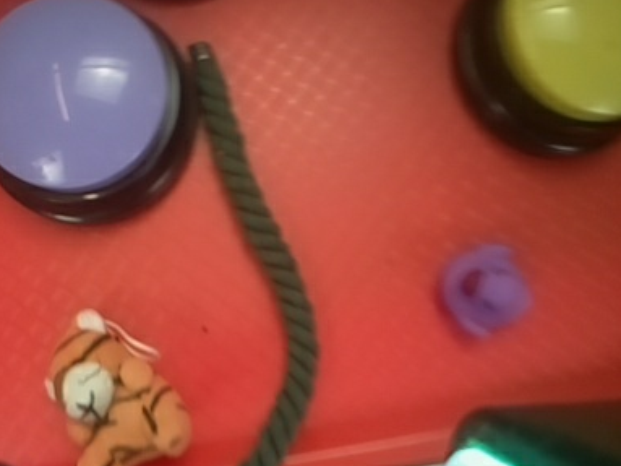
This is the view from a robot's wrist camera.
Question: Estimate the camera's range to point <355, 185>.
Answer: Roughly 225 millimetres.

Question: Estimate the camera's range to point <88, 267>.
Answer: Roughly 207 millimetres.

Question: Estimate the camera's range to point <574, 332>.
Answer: Roughly 231 millimetres.

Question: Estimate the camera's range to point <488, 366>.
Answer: Roughly 224 millimetres.

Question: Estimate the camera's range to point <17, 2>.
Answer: Roughly 218 millimetres.

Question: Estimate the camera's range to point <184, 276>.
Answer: Roughly 211 millimetres.

